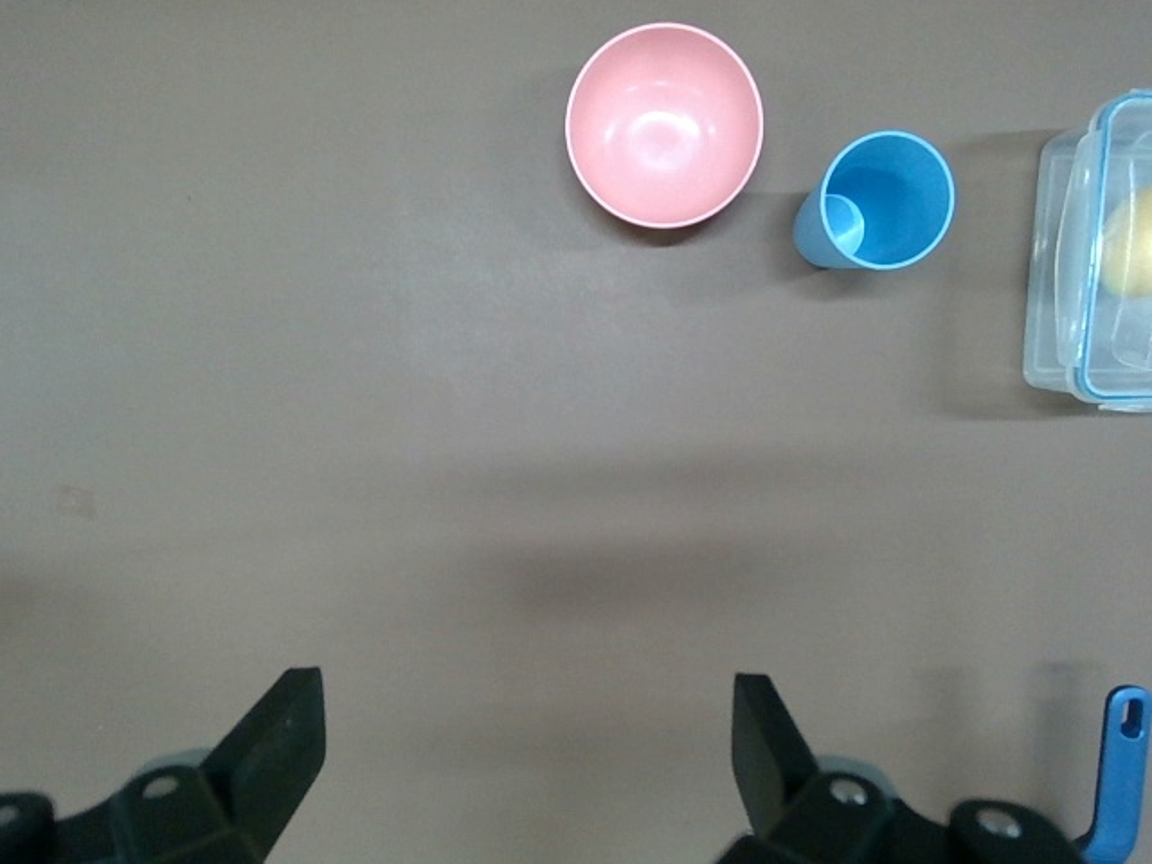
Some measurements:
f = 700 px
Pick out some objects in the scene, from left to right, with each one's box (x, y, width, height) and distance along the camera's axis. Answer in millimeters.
- pink bowl: [565, 23, 198, 206], 510 mm
- blue cup: [794, 130, 162, 140], 487 mm
- clear plastic container: [1024, 90, 128, 322], 463 mm

